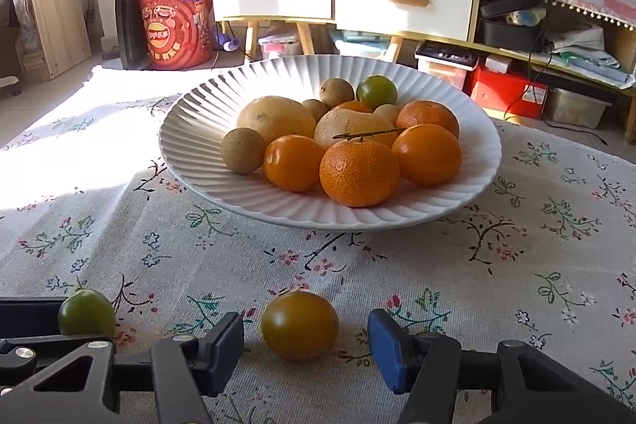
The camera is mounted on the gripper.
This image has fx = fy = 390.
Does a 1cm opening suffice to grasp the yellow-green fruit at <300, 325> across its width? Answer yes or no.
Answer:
No.
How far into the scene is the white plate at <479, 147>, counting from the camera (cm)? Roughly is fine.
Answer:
Approximately 21cm.
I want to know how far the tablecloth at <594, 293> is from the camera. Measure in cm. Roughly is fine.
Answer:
Approximately 17cm.
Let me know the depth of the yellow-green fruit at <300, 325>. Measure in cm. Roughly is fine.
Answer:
Approximately 14cm.
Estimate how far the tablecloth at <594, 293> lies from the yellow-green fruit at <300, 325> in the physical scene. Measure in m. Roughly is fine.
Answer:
Approximately 0.16m.
